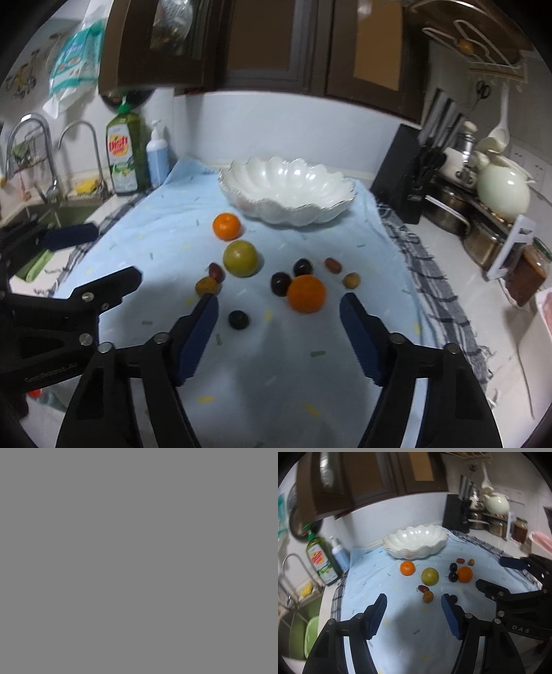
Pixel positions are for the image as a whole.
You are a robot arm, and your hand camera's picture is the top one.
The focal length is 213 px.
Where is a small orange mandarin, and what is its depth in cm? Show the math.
Position in the image: (225, 226)
Endpoints: (213, 233), (240, 220)
Apparent size = sqrt((240 - 213)^2 + (233 - 220)^2) = 30 px
Physical size ≈ 4.6 cm
Depth = focal length * physical size / apparent size = 213 * 4.6 / 30 = 32.7 cm
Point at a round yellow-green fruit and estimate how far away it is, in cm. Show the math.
Position in the image: (239, 258)
Endpoints: (233, 241), (248, 277)
Apparent size = sqrt((248 - 233)^2 + (277 - 241)^2) = 39 px
Physical size ≈ 5.0 cm
Depth = focal length * physical size / apparent size = 213 * 5.0 / 39 = 27.3 cm
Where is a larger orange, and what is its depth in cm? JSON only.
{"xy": [306, 293], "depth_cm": 22.7}
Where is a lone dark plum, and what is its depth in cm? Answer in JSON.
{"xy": [238, 319], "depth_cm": 20.9}
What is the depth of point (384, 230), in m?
0.41
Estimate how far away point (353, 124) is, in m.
0.50
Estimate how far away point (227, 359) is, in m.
0.18
